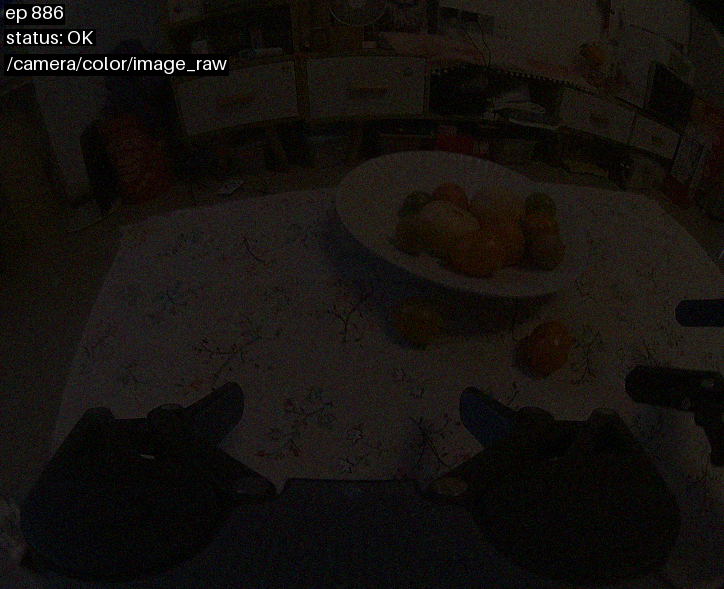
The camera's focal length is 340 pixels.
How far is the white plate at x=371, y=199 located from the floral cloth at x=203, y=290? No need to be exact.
~6 inches
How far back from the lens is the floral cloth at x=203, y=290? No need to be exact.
~10 inches
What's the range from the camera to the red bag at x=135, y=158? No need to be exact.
~35 inches
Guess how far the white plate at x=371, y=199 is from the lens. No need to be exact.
~11 inches
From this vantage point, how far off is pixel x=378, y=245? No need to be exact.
~9 inches
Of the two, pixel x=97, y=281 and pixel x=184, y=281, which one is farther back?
Pixel x=97, y=281
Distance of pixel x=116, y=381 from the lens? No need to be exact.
~7 inches
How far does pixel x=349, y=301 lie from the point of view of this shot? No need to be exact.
~9 inches
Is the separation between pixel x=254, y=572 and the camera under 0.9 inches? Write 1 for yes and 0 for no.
0
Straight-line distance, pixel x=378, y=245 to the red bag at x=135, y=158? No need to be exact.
~44 inches
